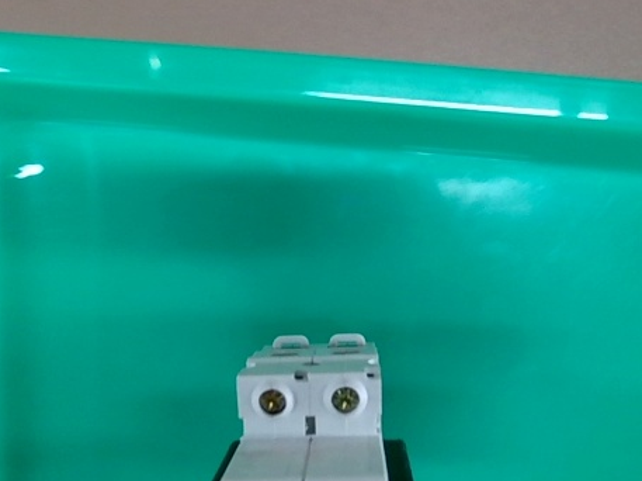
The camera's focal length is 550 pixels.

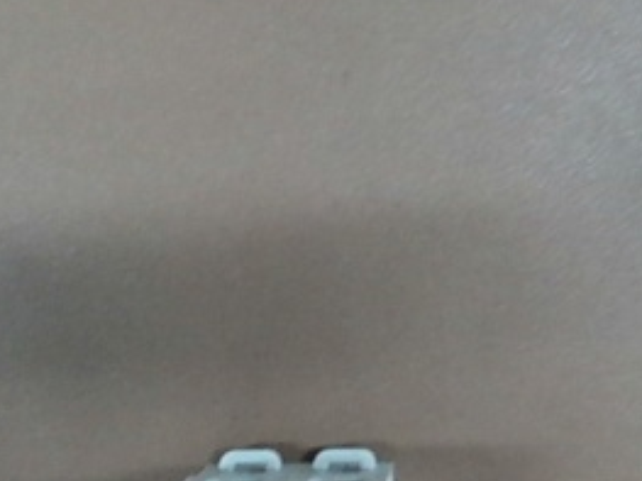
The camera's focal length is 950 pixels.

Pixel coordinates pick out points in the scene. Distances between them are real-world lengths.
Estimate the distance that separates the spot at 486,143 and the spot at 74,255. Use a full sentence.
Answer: As the crow flies, the spot at 486,143 to the spot at 74,255 is 3.1 inches.
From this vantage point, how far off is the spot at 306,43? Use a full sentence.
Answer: The spot at 306,43 is at a depth of 6.8 inches.
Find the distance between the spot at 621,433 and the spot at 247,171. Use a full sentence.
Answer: As the crow flies, the spot at 621,433 to the spot at 247,171 is 3.3 inches.
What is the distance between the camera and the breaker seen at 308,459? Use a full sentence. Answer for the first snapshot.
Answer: The z-distance from the camera to the breaker seen at 308,459 is 5.0 inches.
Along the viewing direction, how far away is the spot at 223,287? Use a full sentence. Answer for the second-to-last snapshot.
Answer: The spot at 223,287 is at a depth of 8.1 inches.
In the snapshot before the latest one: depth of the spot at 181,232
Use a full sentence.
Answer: Seen from the camera, the spot at 181,232 lies at a depth of 8.1 inches.
